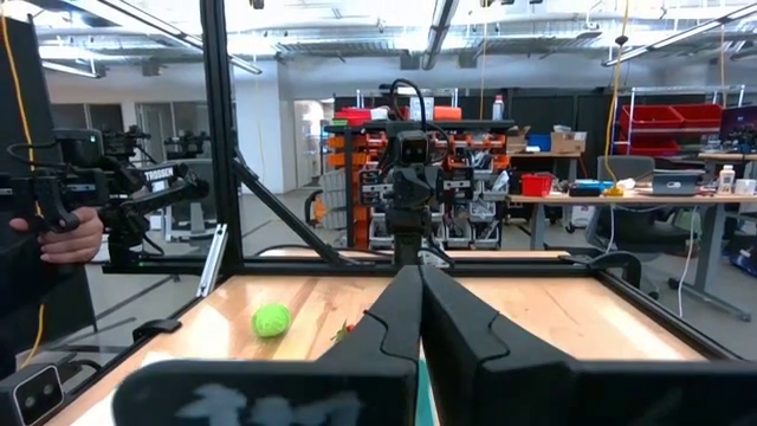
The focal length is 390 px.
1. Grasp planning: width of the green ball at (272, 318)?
~51 mm.
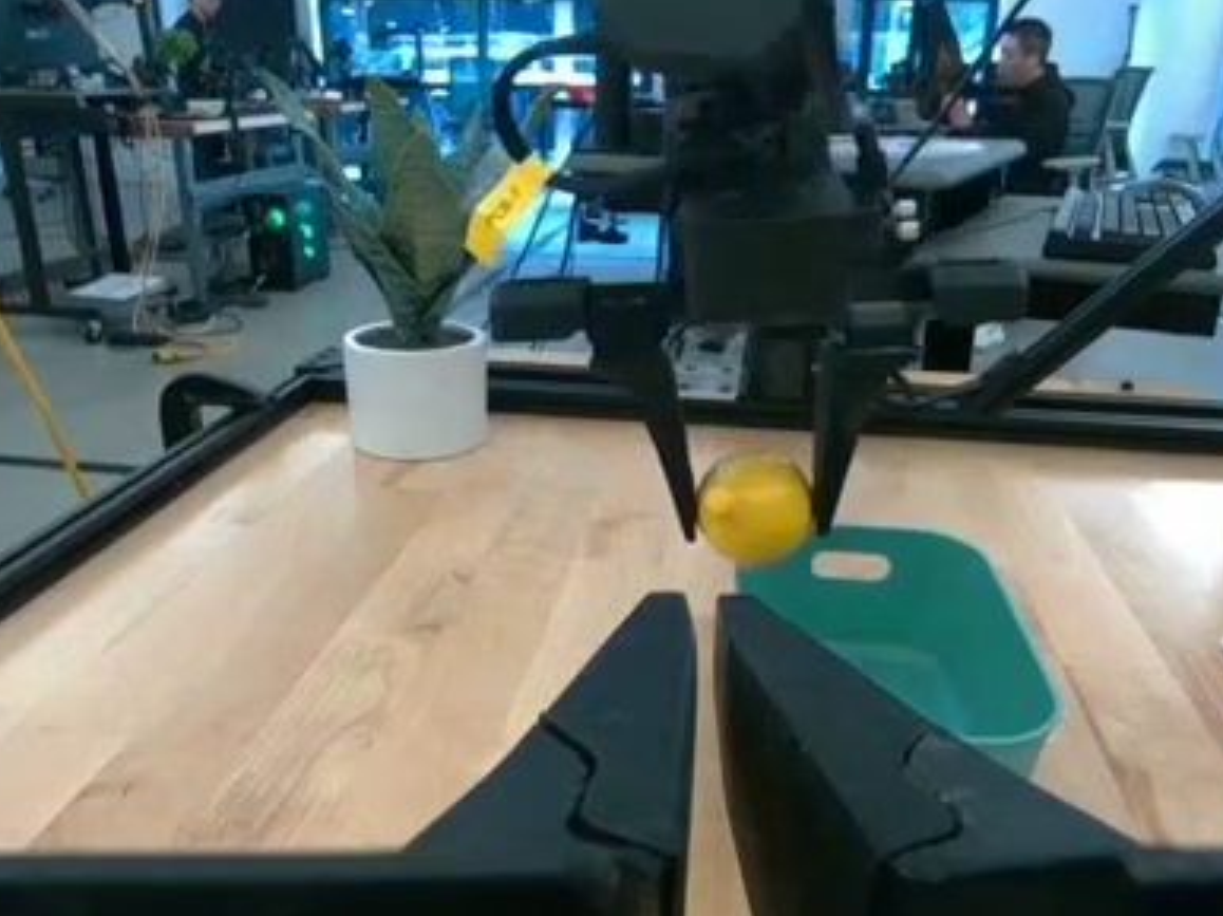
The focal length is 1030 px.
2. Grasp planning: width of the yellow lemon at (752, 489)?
~40 mm.
